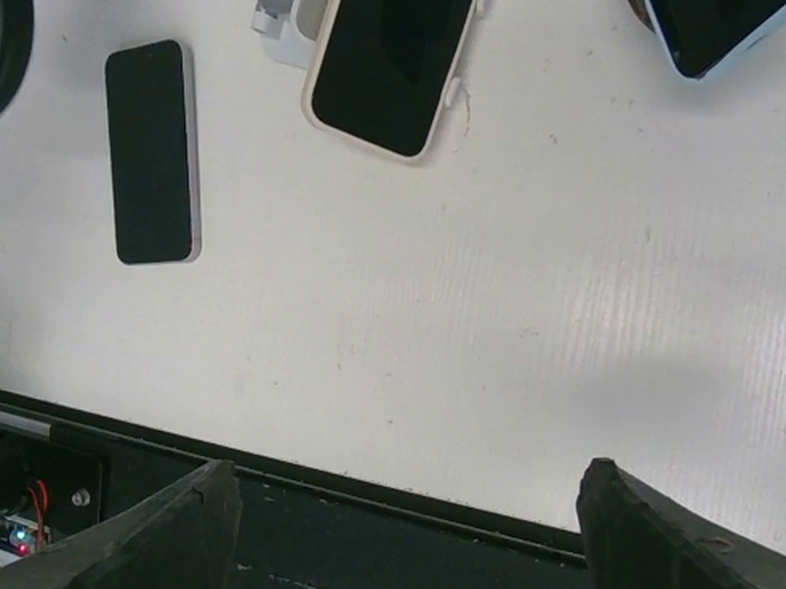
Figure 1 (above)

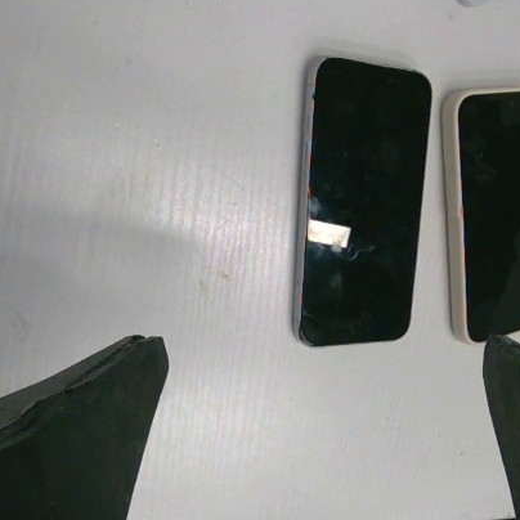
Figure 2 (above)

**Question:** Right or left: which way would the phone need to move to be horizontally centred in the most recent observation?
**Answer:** Left

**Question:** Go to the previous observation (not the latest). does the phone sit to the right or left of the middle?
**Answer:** Left

